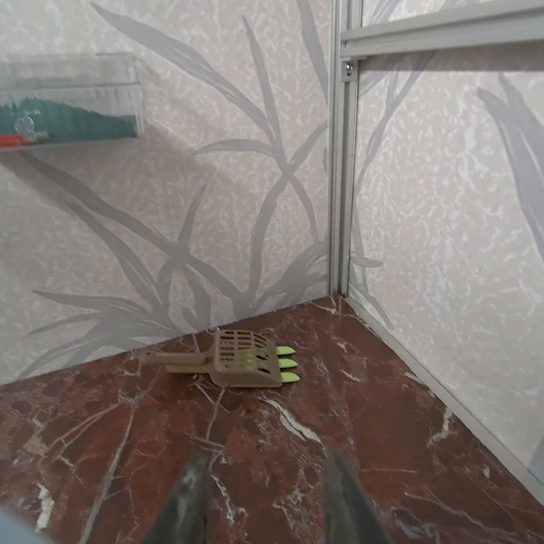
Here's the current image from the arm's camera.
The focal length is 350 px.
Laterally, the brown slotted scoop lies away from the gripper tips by 3.7cm to the left.
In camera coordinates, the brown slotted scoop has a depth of 47.9cm.
